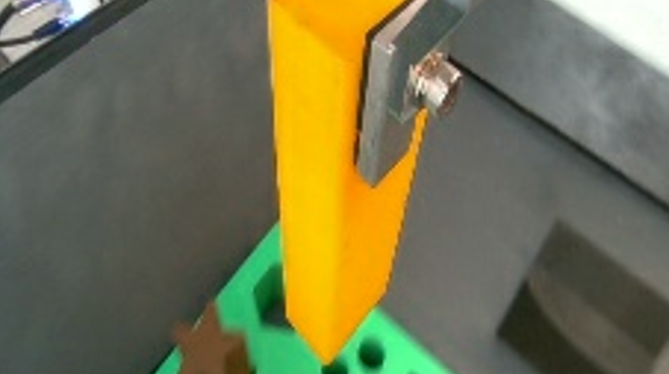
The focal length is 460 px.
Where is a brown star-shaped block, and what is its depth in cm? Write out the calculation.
Pixel: (213, 372)
Endpoints: (179, 366), (250, 362)
Span in pixels = √((250 - 179)² + (366 - 362)²) = 71 px
Physical span ≈ 5.3 cm
Depth = focal length × physical span / span in pixels = 460 × 5.3 / 71 = 34.3 cm
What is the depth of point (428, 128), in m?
0.562
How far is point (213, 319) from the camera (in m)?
0.331
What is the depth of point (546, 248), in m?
0.457
